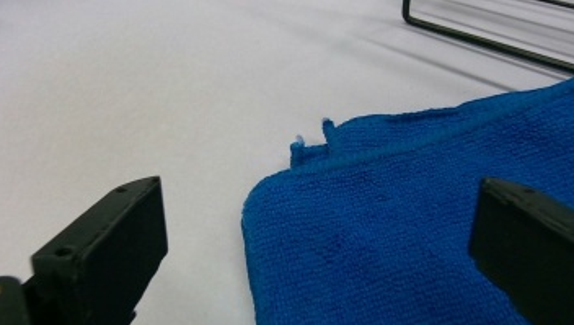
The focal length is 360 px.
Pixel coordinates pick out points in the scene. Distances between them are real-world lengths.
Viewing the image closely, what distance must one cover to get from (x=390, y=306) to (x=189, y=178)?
0.360ft

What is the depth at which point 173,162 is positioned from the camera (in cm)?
18.5

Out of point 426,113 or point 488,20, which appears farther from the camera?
point 488,20

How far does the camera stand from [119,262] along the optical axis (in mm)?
70

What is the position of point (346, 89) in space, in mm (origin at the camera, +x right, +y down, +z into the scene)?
(33, -40, 196)

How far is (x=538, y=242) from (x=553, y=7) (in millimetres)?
203

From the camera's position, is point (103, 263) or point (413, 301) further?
point (413, 301)

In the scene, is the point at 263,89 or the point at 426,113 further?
the point at 263,89

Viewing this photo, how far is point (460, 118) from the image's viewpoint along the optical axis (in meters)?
0.154

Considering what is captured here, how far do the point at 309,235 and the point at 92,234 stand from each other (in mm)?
81

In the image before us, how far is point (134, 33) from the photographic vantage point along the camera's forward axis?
10.25 inches

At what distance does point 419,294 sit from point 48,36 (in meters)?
0.317

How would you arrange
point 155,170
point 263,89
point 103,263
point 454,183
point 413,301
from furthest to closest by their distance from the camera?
point 263,89, point 155,170, point 454,183, point 413,301, point 103,263

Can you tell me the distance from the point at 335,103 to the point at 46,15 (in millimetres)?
269

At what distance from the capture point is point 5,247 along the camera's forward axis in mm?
170

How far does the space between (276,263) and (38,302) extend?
7.9 centimetres

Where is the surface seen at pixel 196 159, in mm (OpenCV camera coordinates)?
(-47, -2, 184)

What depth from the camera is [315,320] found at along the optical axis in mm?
117

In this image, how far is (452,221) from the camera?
0.132 m

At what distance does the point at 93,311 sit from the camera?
6.2 cm

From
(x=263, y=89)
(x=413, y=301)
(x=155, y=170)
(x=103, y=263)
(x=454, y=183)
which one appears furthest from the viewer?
(x=263, y=89)

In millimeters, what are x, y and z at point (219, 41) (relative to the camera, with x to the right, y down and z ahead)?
(-45, -81, 238)

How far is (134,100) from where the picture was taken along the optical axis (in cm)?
21.8
